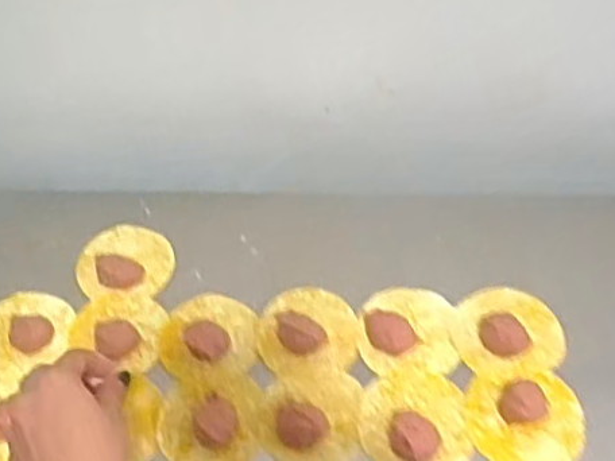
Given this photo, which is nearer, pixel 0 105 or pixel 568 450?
pixel 568 450

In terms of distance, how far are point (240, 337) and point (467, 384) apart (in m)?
0.181

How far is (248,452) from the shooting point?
0.574m

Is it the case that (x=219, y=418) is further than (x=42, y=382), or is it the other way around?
(x=219, y=418)

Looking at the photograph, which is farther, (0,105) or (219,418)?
(0,105)

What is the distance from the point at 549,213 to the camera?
718mm

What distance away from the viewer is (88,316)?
0.651 metres

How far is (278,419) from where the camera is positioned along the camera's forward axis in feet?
1.904

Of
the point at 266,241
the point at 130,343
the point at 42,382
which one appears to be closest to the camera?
the point at 42,382

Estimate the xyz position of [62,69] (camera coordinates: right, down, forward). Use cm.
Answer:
(-23.2, -15.3, 73.3)

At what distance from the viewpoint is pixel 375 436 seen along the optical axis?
580 millimetres

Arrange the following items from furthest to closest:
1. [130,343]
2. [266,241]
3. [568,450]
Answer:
1. [266,241]
2. [130,343]
3. [568,450]

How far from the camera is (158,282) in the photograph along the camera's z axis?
0.669 m

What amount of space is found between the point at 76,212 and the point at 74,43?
0.158 m

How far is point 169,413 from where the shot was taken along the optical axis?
590 mm

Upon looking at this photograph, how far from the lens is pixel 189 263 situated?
2.241 feet

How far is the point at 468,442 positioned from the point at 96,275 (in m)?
0.337

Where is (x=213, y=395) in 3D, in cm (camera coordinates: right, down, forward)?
(-7.2, 12.6, 59.6)

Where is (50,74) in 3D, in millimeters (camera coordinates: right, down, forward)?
(-244, -148, 734)

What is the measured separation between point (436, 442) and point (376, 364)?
0.075m

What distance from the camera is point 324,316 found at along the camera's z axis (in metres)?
0.644

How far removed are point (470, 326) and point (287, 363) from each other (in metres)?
0.148

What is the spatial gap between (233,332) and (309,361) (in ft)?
0.223
